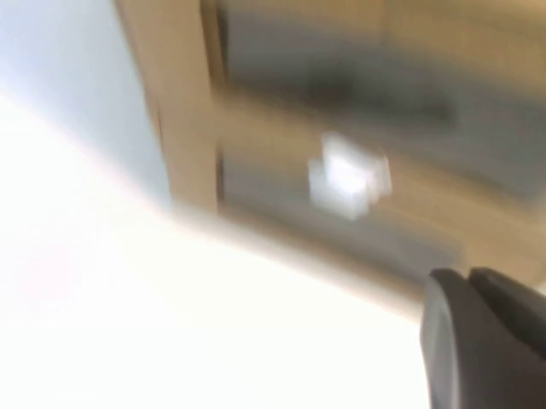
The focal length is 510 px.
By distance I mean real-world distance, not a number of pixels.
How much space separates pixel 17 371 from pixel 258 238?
8.50 inches

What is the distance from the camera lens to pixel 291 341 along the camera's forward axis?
409 mm

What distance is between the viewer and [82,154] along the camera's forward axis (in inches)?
19.40

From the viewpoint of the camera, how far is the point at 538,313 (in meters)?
0.086

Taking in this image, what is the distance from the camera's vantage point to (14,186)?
478 millimetres

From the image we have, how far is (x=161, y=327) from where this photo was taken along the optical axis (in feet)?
1.362

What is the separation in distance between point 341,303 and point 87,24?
15.98 inches

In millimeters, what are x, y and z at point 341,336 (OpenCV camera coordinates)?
(60, 100, 411)

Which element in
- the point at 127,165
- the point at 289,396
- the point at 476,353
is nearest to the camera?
the point at 476,353

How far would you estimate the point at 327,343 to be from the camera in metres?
0.408

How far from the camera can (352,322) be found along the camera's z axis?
1.365 ft

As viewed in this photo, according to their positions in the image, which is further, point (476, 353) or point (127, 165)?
point (127, 165)

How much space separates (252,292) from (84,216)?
167 millimetres

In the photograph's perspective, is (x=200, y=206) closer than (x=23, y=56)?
Yes

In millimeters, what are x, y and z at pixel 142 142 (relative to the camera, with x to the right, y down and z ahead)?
(-118, -65, 496)

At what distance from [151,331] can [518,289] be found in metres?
0.356

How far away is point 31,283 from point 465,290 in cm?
41.5

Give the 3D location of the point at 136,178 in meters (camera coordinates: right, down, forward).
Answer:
(-0.120, -0.030, 0.481)

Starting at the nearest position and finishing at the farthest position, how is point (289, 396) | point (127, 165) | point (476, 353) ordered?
point (476, 353) → point (289, 396) → point (127, 165)

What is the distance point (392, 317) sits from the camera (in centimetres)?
41.7

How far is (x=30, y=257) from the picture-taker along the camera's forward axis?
0.445 metres

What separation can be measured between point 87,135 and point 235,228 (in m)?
0.181
